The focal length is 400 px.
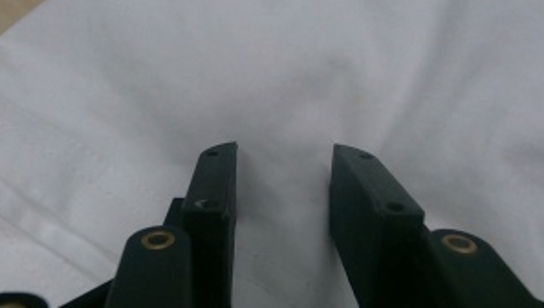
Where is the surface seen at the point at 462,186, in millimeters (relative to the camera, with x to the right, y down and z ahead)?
(45, 8, 98)

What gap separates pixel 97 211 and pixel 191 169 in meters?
0.024

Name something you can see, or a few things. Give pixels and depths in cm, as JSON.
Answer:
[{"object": "cloth", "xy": [369, 44], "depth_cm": 11.7}]

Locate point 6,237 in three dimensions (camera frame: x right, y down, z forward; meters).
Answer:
(-0.060, 0.019, 0.086)

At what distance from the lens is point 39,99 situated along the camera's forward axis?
102mm

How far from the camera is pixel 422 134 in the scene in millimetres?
103

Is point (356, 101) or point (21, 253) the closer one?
point (21, 253)

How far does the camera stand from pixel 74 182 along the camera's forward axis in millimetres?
91

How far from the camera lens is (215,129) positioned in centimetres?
10.1

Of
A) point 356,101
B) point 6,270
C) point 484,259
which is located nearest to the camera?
point 484,259

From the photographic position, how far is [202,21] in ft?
0.373

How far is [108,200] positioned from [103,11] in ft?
0.193

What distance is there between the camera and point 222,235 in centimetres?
6.8

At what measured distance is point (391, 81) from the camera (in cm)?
11.0

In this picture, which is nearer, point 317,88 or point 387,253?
point 387,253

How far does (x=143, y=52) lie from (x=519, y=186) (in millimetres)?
100

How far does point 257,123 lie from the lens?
10.2 centimetres

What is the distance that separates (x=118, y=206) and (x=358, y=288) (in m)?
0.056
